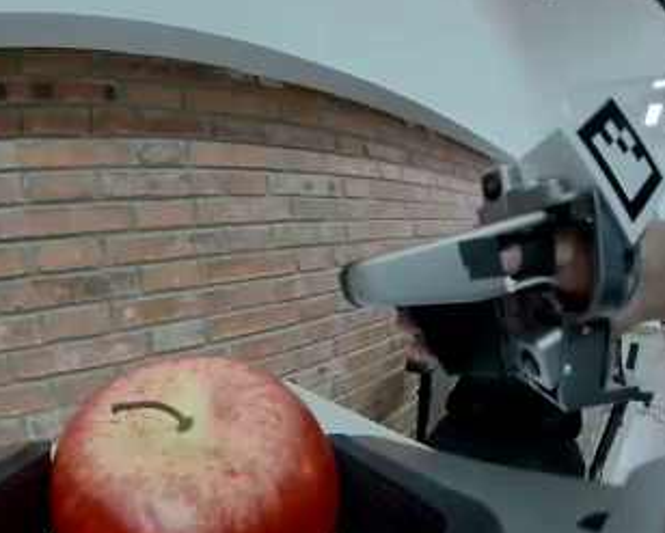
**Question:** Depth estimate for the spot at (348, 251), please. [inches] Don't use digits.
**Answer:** Thirty-five inches

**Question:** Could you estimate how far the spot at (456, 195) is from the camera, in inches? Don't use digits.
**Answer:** Fifty-seven inches

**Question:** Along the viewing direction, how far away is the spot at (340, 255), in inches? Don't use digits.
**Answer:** Thirty-four inches

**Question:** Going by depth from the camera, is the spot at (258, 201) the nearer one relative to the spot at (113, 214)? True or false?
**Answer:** False

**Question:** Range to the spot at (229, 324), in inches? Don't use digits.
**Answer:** Twenty-four inches

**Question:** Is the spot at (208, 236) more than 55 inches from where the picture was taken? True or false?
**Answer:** False

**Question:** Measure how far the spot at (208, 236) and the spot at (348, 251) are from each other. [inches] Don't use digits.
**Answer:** Sixteen inches

